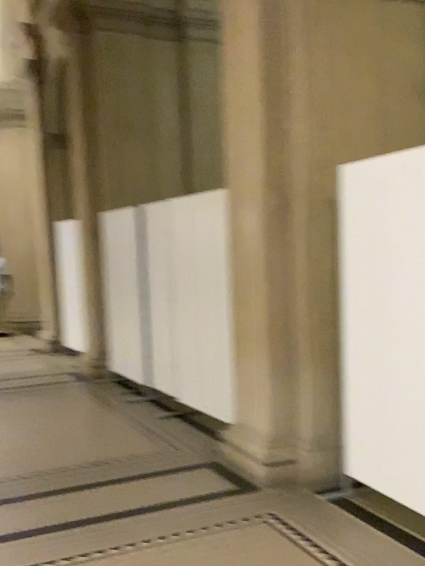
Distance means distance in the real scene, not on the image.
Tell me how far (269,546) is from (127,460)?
67.3 inches

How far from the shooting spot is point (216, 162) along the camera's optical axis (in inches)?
195

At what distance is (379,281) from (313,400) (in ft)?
3.33

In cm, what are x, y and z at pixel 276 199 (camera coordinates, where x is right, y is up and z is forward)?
(39, 51, 433)

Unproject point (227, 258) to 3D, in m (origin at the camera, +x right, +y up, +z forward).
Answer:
(0.10, 0.16, 4.61)

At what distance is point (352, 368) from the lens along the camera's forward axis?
3.88 meters

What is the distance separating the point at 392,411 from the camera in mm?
3541

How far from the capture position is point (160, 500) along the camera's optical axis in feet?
13.4

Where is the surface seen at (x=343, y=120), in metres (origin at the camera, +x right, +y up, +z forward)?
(0.80, 0.99, 4.35)

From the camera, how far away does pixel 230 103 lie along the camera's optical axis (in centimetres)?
449

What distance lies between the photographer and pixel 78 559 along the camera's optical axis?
132 inches

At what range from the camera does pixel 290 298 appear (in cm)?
434

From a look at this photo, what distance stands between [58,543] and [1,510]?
25.8 inches

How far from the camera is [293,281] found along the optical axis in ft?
14.2

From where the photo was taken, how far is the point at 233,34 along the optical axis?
4.43 m

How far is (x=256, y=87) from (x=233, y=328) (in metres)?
1.50
